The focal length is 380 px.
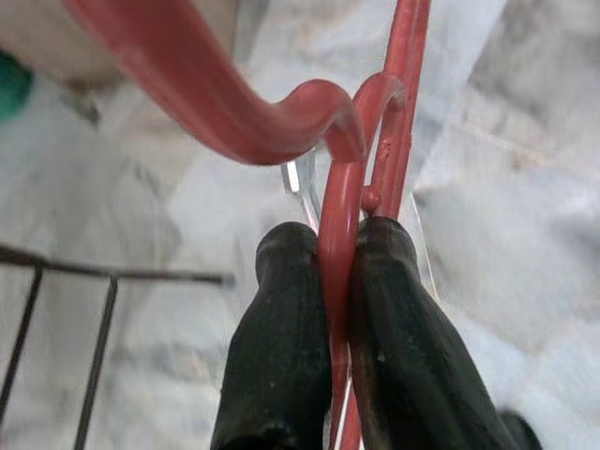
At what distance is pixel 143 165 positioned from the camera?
3.134ft

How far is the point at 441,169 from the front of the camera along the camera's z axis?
68.7cm

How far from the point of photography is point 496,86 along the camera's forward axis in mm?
698

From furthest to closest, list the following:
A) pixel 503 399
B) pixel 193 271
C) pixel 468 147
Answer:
pixel 193 271, pixel 468 147, pixel 503 399

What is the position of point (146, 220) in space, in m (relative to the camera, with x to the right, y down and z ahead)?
(-0.365, -0.019, 0.897)

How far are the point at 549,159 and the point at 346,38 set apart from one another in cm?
49.9

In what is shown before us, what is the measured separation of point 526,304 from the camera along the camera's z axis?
1.907ft

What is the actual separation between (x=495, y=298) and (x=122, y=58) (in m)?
0.654

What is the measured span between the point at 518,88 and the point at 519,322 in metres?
0.417

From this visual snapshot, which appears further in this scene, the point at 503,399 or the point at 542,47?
the point at 542,47

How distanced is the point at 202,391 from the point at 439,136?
2.195 feet

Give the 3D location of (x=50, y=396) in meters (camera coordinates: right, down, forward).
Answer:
(-0.573, 0.383, 0.861)

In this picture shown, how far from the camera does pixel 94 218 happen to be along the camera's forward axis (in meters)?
0.961

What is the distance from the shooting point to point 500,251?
61.5 cm

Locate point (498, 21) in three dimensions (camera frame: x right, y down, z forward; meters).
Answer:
(0.392, -0.411, 0.738)

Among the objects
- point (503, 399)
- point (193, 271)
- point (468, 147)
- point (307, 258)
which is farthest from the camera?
point (193, 271)

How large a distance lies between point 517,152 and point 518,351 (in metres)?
0.332

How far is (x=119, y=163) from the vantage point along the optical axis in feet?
3.251

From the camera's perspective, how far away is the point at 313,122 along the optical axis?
0.218ft

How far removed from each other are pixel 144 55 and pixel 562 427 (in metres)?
0.683

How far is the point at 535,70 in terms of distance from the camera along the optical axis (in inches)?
26.84

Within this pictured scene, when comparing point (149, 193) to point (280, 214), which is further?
point (149, 193)

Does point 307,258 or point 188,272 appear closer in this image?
point 307,258
